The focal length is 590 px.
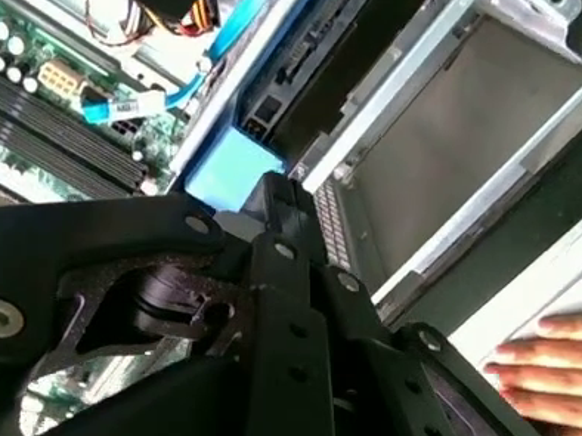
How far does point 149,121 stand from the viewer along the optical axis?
32.0 cm

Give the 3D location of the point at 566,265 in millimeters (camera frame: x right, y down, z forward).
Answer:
(179, 31, 396)

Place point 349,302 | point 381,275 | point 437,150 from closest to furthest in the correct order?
point 349,302 → point 381,275 → point 437,150

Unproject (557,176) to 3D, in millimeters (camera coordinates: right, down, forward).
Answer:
(74, -11, 171)

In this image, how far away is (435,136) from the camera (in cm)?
28.3

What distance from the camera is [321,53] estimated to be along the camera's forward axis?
0.17 metres

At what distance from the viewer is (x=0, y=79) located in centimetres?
29.9

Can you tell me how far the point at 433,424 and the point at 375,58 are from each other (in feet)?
0.38

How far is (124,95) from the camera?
0.31 metres

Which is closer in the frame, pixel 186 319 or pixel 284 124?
pixel 186 319

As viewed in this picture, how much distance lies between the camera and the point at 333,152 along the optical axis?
18.6 cm

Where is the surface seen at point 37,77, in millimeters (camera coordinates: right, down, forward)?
(-134, -74, 302)

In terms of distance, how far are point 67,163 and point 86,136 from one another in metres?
0.02

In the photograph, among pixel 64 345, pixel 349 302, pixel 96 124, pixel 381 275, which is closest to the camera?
pixel 64 345

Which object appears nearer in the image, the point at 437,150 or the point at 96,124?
the point at 437,150

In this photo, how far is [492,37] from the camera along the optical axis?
28.0 centimetres

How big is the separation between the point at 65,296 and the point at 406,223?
186 millimetres

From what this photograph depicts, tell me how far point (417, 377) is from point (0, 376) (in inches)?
2.54

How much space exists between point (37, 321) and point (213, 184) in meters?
0.12

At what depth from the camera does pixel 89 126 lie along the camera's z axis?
0.32 meters

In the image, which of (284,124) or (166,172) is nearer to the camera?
(284,124)

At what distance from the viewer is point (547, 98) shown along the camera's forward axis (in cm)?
20.8

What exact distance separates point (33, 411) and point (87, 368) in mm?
55
